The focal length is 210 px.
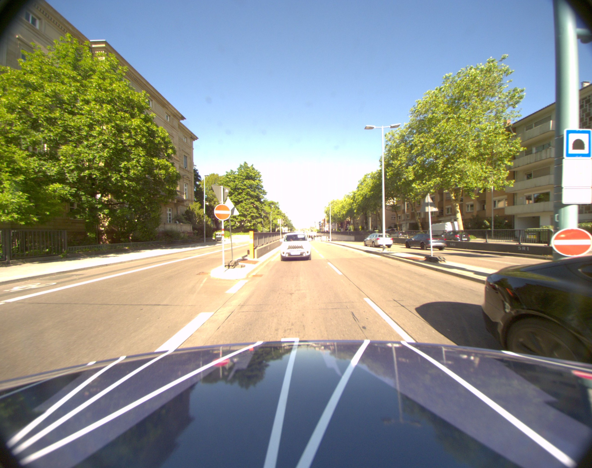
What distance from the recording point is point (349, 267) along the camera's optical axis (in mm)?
9573

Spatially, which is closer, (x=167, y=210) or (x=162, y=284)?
(x=162, y=284)

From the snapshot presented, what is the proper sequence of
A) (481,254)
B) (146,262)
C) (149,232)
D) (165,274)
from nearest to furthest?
1. (165,274)
2. (146,262)
3. (481,254)
4. (149,232)

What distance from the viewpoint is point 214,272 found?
8.43m

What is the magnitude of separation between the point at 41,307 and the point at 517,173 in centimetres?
4075

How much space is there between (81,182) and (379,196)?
39388mm

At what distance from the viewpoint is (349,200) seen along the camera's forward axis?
68465 mm

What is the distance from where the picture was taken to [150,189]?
1497cm

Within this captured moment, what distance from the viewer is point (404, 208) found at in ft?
181

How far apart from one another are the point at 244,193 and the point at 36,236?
29096 millimetres

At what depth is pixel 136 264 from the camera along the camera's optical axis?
10989mm

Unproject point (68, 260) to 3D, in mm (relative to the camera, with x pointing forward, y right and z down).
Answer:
(10898, -11975, 1287)

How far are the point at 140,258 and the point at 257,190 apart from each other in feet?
100

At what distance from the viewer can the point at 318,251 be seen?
58.2ft

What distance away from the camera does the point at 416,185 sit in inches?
1002

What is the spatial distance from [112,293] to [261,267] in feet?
19.3

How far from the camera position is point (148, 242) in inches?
694

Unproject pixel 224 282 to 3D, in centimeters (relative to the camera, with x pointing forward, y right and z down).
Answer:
(725, -255, 159)

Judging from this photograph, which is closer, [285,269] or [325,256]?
[285,269]

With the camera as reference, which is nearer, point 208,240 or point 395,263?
point 395,263

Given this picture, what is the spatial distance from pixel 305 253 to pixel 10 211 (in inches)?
503

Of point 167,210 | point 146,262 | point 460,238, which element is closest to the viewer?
point 146,262

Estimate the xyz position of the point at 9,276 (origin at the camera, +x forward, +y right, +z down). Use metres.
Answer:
(7.44, -10.29, 1.43)
